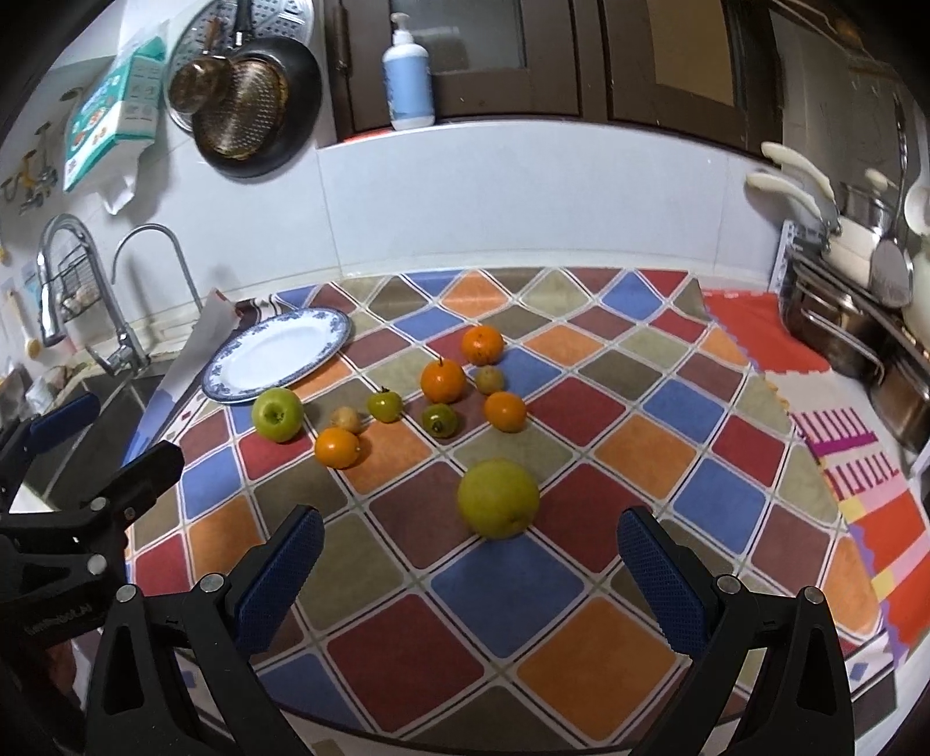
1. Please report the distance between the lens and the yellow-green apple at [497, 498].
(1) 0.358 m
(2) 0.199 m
2
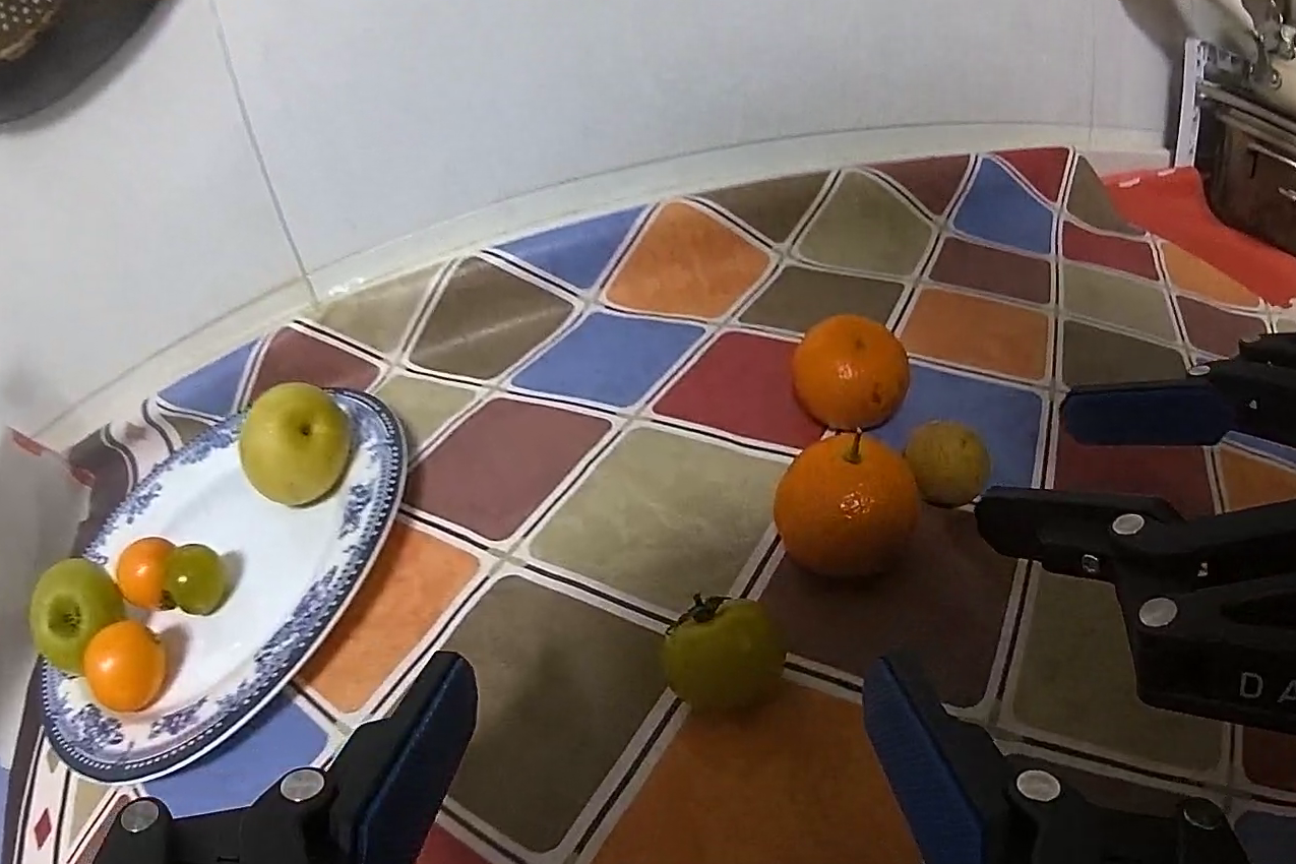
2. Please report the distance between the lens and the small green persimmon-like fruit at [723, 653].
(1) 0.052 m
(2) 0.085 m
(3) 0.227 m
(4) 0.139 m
4
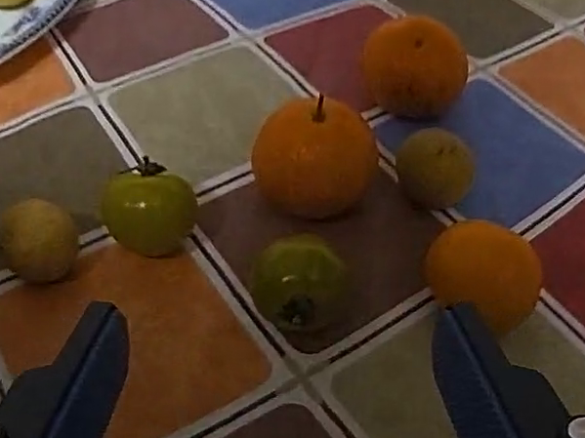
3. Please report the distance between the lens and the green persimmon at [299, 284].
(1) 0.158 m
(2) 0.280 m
1
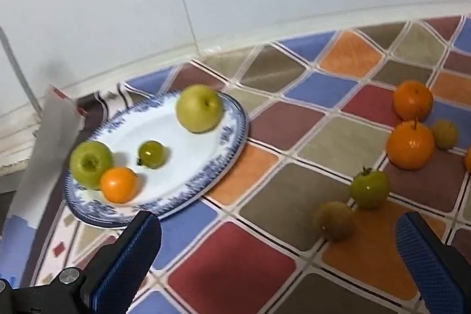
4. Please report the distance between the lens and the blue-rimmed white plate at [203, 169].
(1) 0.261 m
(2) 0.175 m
1
